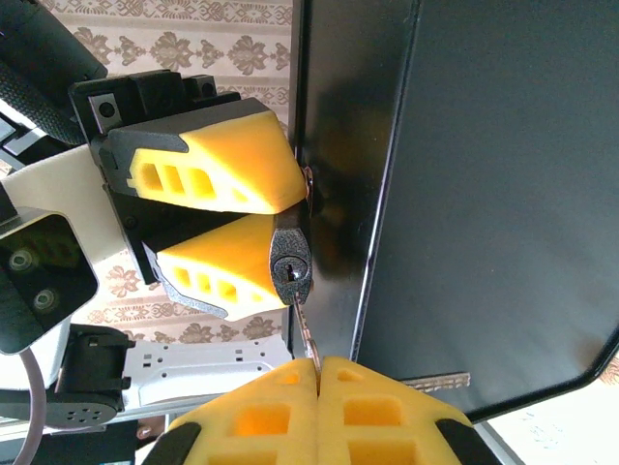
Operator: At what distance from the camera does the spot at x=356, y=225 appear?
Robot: ~0.116 m.
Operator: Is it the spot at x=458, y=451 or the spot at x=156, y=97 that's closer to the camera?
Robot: The spot at x=458, y=451.
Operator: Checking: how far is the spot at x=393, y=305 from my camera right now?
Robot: ~0.120 m.
